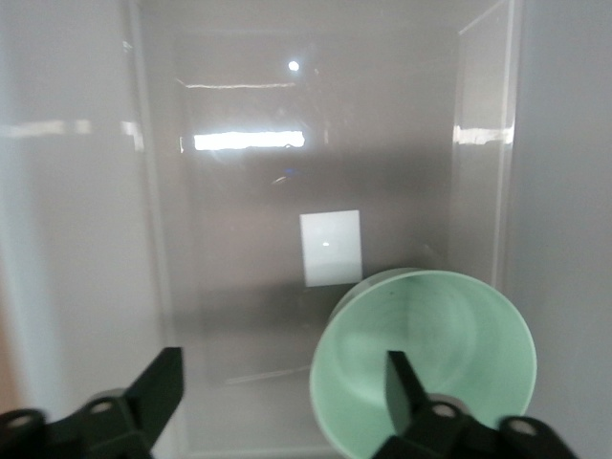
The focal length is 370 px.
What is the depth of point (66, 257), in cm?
22.4
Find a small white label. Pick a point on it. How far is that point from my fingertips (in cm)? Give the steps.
Where the fingertips would meet: at (285, 373), depth ≈ 16.4 cm
Small white label: at (332, 247), depth ≈ 23.1 cm
Forward = object depth - fingertip depth = 23.1 - 16.4 = 6.7 cm
Right of the fingertips ≈ 2.5 cm
Down from the fingertips ≈ -5.4 cm
Total distance = sqrt(forward^2 + right^2 + down^2) = sqrt(6.7^2 + 2.5^2 + (-5.4)^2) = 9.0 cm
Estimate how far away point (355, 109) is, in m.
0.216
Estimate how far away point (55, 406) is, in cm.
24.2
